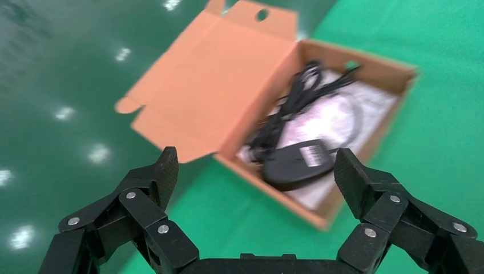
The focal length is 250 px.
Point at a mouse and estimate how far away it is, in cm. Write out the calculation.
Location: (296, 162)
Edge pixels: (262, 173), (332, 153)
Span in the image = sqrt((332 - 262)^2 + (173 - 153)^2) = 73 px
True span: about 9.9 cm
Distance from the camera = focal length * true span / span in the image = 250 * 9.9 / 73 = 33.9 cm
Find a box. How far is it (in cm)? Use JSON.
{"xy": [285, 197], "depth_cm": 32.5}
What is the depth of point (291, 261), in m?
0.072
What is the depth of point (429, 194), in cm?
29.0
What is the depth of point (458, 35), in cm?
35.3
